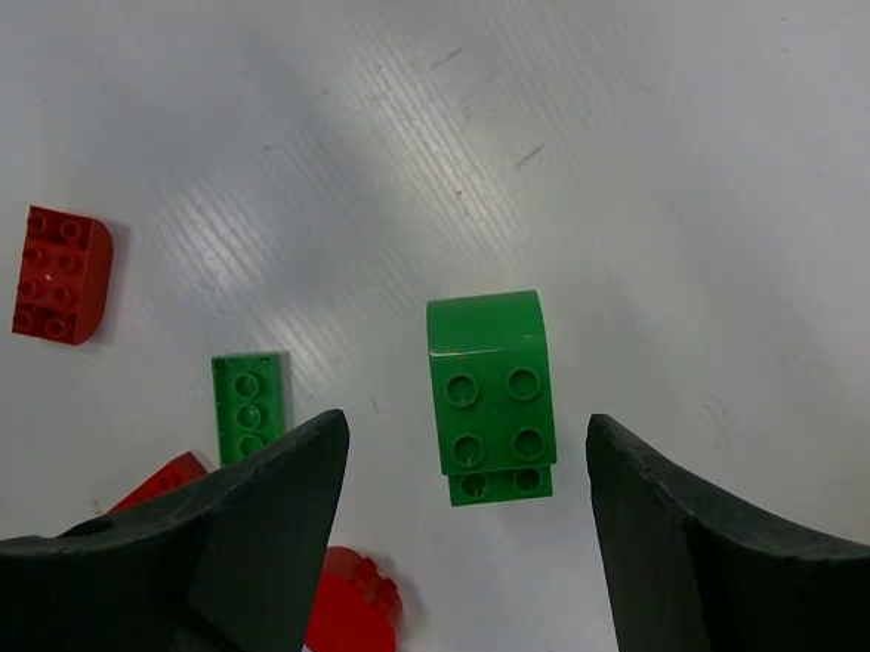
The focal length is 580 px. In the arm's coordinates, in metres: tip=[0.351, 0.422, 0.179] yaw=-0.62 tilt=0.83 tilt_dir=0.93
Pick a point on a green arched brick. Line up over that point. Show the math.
Green arched brick: at (491, 388)
Spot straight below the gripper: (465, 419)
Gap right in the image ~ 0.007 m
Gap up in the image ~ 0.009 m
Image right, in the arm's axes = (cos(yaw), sin(yaw)) = (cos(-0.62), sin(-0.62)) = (0.814, -0.581)
Image up, in the arm's axes = (-sin(yaw), cos(yaw)) = (0.581, 0.814)
Move = gap right * image right + gap up * image up = 0.007 * (0.814, -0.581) + 0.009 * (0.581, 0.814) = (0.011, 0.003) m
Goal = tip + move = (0.351, 0.422) + (0.011, 0.003) = (0.362, 0.425) m
Distance to move = sqrt(0.011**2 + 0.003**2) = 0.011 m
Already lined up (within 0.02 m)? 0.011 < 0.02, so yes
